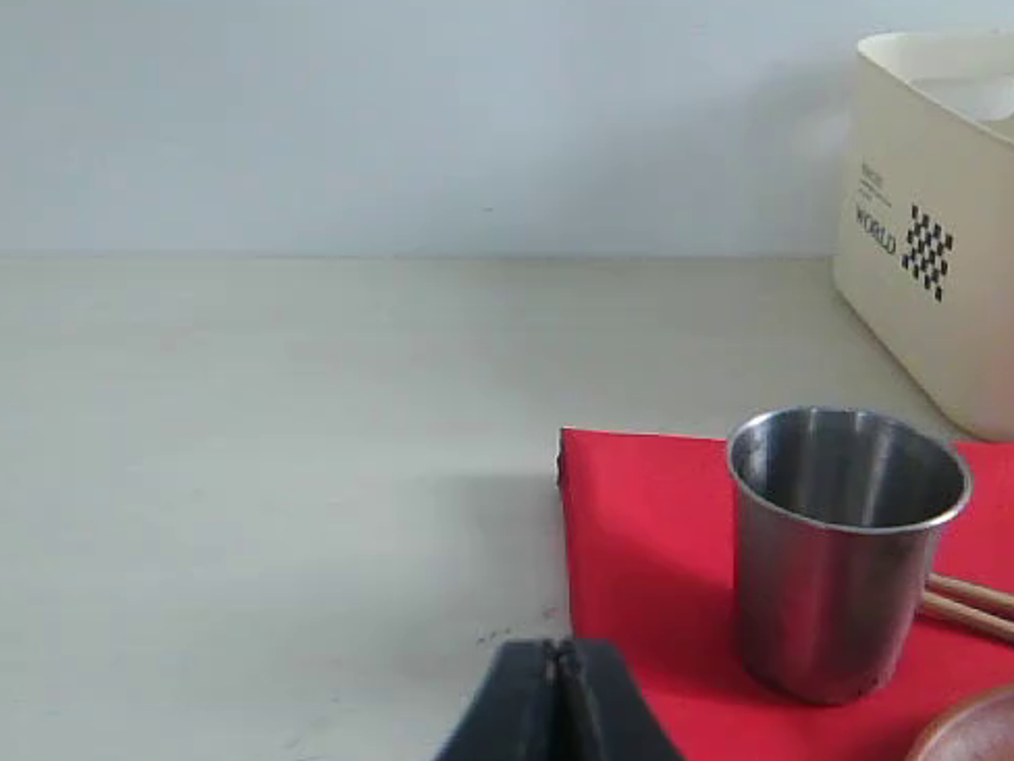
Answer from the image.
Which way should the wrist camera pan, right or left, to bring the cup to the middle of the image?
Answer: right
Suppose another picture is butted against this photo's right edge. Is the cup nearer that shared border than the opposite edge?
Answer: yes
